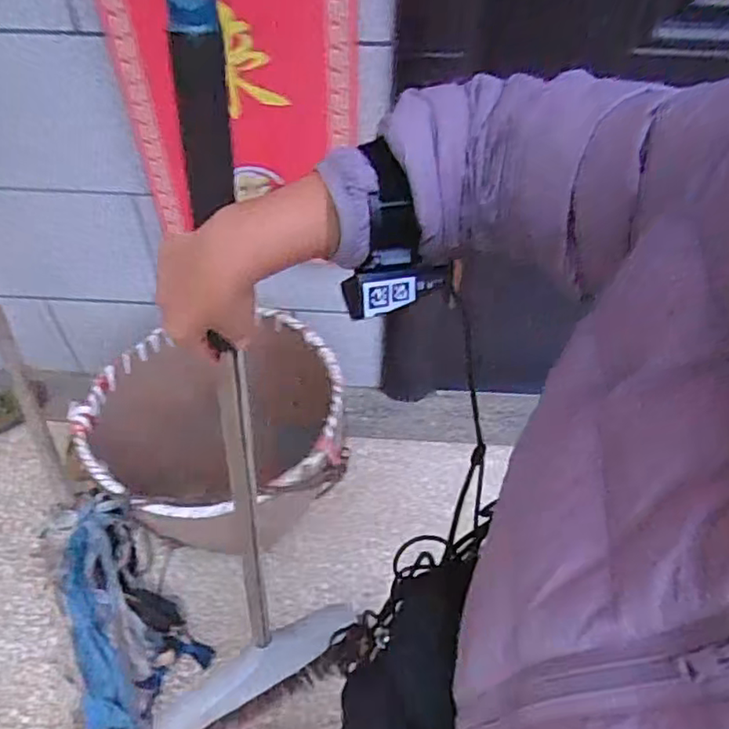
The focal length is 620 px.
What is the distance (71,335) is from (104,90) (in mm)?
669

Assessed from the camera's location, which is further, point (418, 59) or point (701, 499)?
point (418, 59)

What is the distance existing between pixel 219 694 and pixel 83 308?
0.959m

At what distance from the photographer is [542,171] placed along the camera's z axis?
0.330 meters

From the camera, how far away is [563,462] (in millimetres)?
257

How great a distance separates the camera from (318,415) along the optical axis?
137.5 centimetres

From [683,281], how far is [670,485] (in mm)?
77

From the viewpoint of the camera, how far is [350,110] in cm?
108.5

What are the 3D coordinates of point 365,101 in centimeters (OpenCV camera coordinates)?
(0.2, -46.7, 109.2)

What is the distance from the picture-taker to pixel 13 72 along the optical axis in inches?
42.12

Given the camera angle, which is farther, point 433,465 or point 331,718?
point 433,465

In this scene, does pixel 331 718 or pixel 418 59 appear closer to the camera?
pixel 418 59

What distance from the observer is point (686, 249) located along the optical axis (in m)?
0.233

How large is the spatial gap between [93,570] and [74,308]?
1.990ft

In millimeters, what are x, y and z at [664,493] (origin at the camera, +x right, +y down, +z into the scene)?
(100, 43, 206)

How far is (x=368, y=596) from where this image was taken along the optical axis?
1.273m

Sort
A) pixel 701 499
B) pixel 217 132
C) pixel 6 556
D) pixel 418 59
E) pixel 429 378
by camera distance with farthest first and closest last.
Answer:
pixel 429 378 → pixel 6 556 → pixel 217 132 → pixel 418 59 → pixel 701 499

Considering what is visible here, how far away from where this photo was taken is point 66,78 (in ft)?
3.514

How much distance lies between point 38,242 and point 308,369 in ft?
2.099

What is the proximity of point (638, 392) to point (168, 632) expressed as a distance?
3.936 feet

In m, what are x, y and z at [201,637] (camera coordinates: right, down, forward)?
(-0.320, 0.535, 1.206)

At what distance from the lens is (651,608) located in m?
0.197

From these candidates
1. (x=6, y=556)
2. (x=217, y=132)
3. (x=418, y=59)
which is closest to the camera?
(x=418, y=59)
